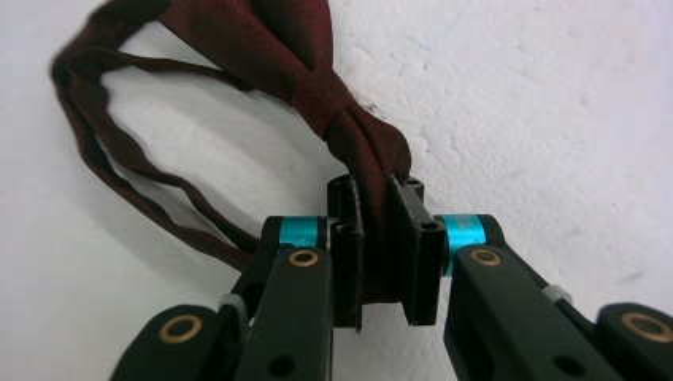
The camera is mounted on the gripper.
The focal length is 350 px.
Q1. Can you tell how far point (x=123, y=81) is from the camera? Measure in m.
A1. 0.128 m.

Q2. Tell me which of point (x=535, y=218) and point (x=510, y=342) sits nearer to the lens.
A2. Point (x=510, y=342).

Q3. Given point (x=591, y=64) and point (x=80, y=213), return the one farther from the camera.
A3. Point (x=591, y=64).

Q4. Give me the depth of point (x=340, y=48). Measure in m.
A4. 0.134 m.

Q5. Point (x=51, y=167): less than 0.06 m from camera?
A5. No.

